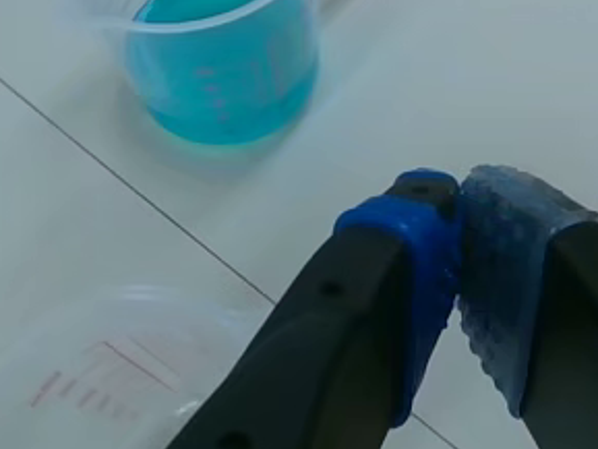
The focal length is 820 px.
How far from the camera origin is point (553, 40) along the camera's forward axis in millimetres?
338

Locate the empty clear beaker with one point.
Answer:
(92, 390)

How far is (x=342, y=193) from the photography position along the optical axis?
0.325 m

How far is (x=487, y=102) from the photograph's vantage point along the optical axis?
0.331 metres

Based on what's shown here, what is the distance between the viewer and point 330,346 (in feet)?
0.275

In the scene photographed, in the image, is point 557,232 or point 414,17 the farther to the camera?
point 414,17

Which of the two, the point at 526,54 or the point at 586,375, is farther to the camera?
the point at 526,54

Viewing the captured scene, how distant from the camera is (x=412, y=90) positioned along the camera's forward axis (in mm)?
339

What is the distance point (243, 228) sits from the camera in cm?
32.6

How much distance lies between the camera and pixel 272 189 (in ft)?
1.087

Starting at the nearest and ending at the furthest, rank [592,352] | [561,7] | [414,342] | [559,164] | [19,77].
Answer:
[592,352] < [414,342] < [559,164] < [561,7] < [19,77]

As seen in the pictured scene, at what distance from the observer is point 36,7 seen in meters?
0.394

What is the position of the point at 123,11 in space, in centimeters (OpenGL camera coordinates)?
(-7.0, 8.6, -33.1)

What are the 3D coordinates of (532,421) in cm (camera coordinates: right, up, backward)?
(3.2, -2.7, -11.1)

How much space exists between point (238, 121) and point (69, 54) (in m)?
0.105

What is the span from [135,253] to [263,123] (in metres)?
0.072

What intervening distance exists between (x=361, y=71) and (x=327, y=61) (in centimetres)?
1.6

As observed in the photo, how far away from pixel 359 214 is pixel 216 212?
0.733ft
